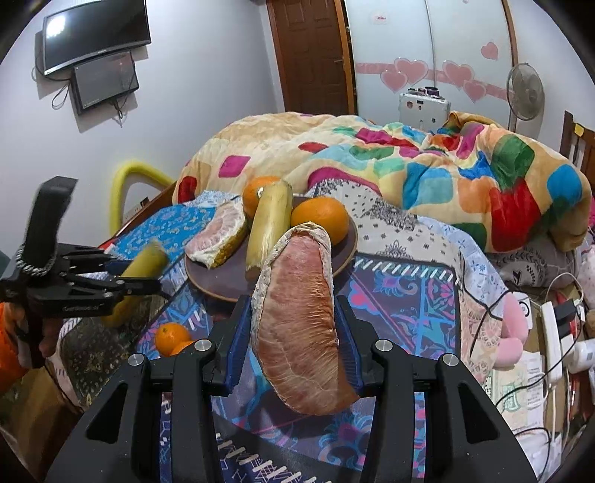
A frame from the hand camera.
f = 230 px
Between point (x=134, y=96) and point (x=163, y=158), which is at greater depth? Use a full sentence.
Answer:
Of point (x=134, y=96) and point (x=163, y=158), the more distant from the viewpoint is point (x=163, y=158).
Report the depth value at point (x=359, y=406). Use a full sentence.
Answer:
From the lens, point (x=359, y=406) is about 0.12m away.
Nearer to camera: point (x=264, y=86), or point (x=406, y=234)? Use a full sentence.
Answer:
In the comparison between point (x=264, y=86) and point (x=406, y=234), the closer to the camera is point (x=406, y=234).
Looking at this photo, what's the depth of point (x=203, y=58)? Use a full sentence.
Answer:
The scene depth at point (x=203, y=58) is 1.26m.
